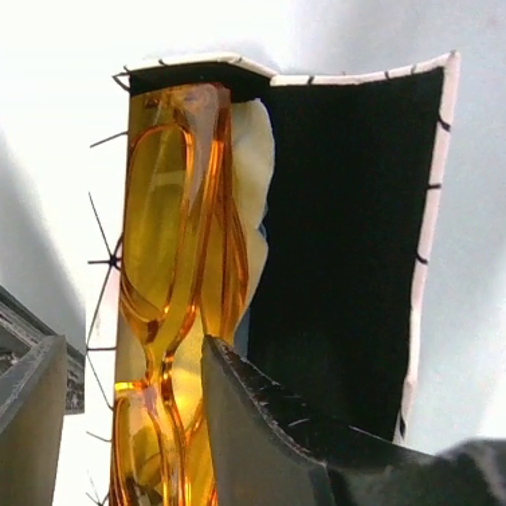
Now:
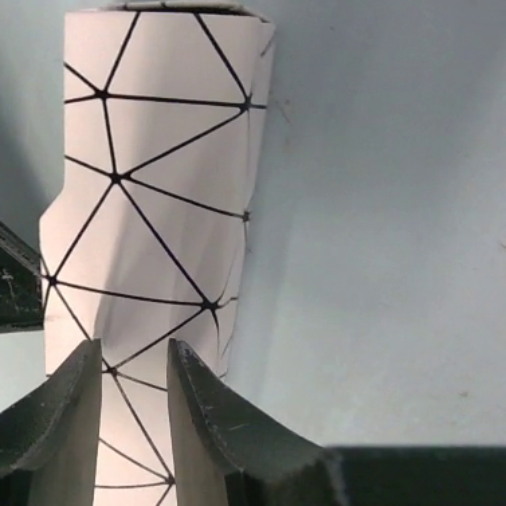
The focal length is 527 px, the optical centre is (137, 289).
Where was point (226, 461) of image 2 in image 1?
on the gripper
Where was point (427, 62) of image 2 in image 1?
hidden
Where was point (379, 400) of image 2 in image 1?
hidden
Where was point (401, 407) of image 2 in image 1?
hidden
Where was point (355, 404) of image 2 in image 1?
hidden
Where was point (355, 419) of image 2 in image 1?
out of view
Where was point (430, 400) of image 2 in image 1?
hidden
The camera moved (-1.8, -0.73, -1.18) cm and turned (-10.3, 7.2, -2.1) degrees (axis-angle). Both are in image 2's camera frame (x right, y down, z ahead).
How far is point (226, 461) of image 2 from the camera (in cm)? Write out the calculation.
In image 1: it moves with the camera, so can't triangulate
Depth ≈ 6.5 cm
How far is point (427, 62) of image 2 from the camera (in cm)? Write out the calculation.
In image 1: hidden, so can't triangulate
Depth ≈ 12.6 cm
